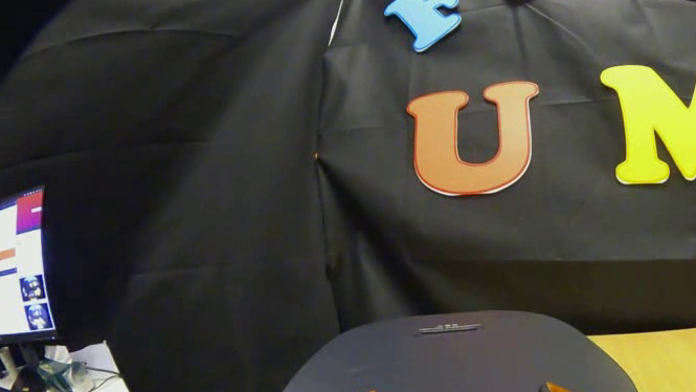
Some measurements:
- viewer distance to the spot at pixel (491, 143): 25 inches
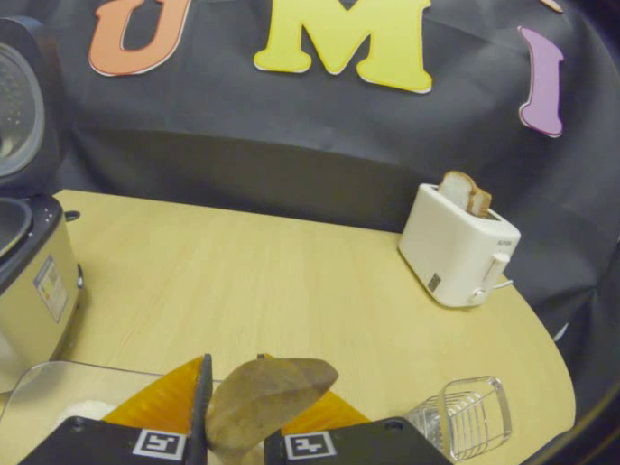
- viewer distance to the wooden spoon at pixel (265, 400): 3 inches
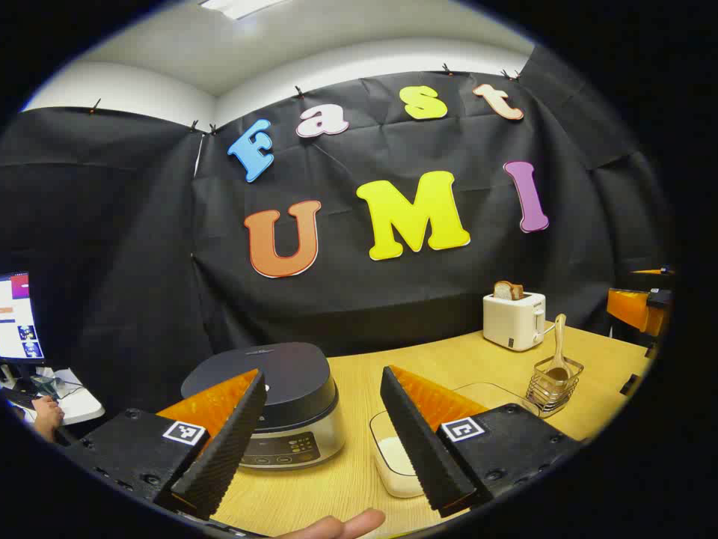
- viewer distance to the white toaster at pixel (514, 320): 20 inches
